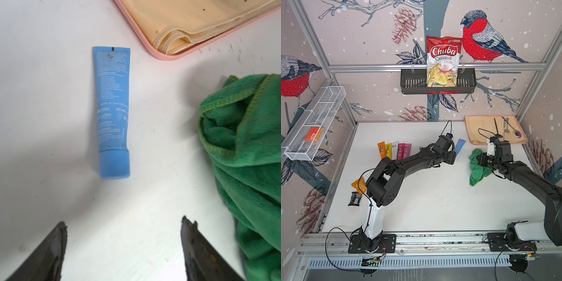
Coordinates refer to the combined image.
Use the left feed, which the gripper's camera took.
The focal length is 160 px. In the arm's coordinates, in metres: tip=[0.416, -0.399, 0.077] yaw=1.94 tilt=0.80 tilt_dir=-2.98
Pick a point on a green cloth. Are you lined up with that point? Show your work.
Green cloth: pixel (275, 158)
Where the gripper would land, going straight down: (110, 214)
Error right in the image ≈ 0.111 m
Error up in the image ≈ 0.040 m
Image right, in the arm's axes = (cos(yaw), sin(yaw)) = (cos(1.94), sin(1.94)) = (-0.361, 0.933)
Image up, in the arm's axes = (-sin(yaw), cos(yaw)) = (-0.933, -0.361)
Move = error right × image right + error up × image up = 0.111 × (-0.361, 0.933) + 0.040 × (-0.933, -0.361) = (-0.077, 0.089) m
Goal = tip + move = (0.416, -0.399) + (-0.077, 0.089) = (0.339, -0.310) m
Length of the move = √((-0.077)² + 0.089²) = 0.118 m
Lined up (within 0.02 m)? 0.118 ≥ 0.02, so no
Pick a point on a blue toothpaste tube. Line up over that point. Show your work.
Blue toothpaste tube: pixel (112, 109)
Where the gripper would land, going straight down: (110, 214)
Error right in the image ≈ -0.002 m
Error up in the image ≈ 0.092 m
Image right, in the arm's axes = (cos(yaw), sin(yaw)) = (cos(1.94), sin(1.94)) = (-0.361, 0.933)
Image up, in the arm's axes = (-sin(yaw), cos(yaw)) = (-0.933, -0.361)
Move = error right × image right + error up × image up = -0.002 × (-0.361, 0.933) + 0.092 × (-0.933, -0.361) = (-0.085, -0.035) m
Goal = tip + move = (0.416, -0.399) + (-0.085, -0.035) = (0.331, -0.434) m
Length of the move = √((-0.085)² + (-0.035)²) = 0.092 m
Lined up to begin with (within 0.02 m)? 0.092 ≥ 0.02, so no
